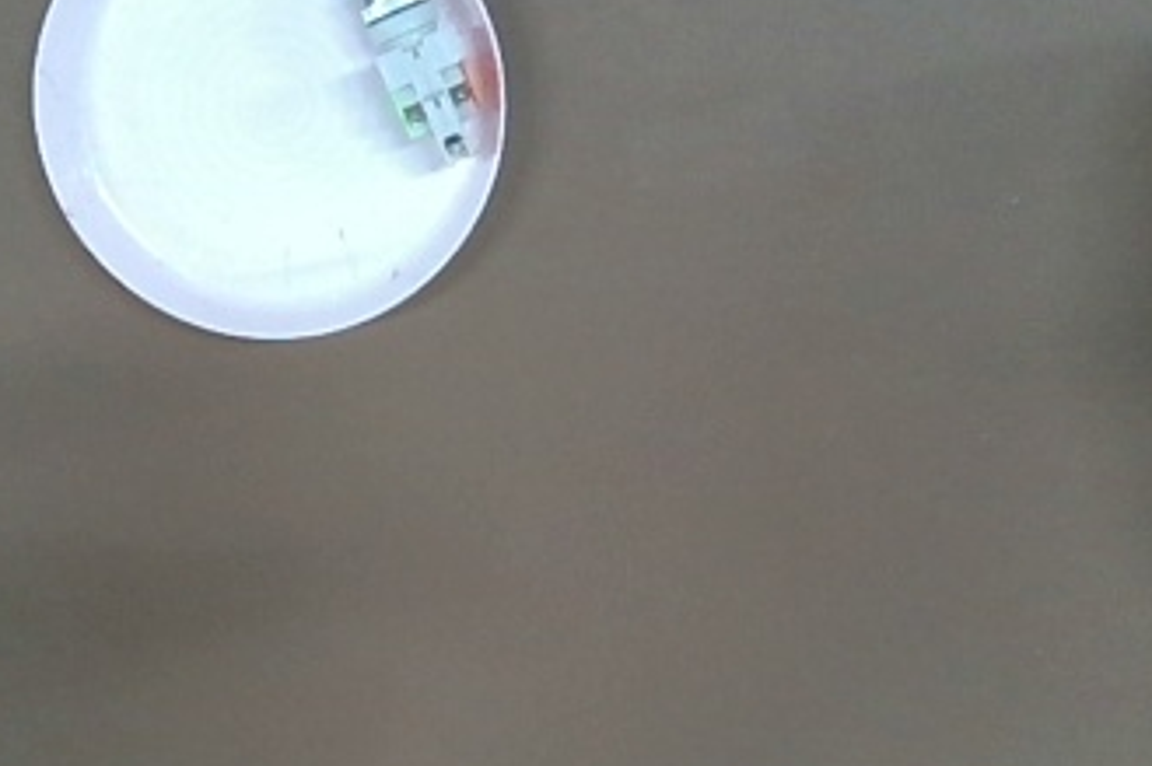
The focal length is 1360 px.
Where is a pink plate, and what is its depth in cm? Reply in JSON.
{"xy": [197, 138], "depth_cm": 54.9}
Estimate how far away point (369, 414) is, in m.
0.574
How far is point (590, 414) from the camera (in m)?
0.572
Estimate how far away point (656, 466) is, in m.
0.576
